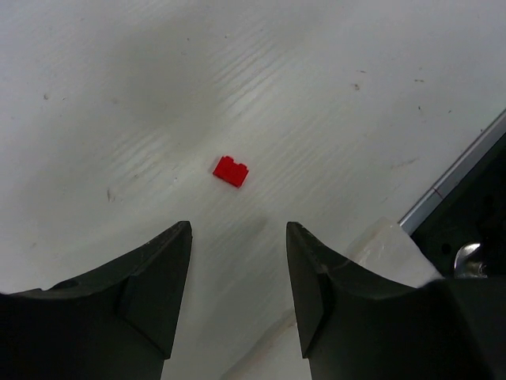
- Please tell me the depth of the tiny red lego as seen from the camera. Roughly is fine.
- around 6 inches
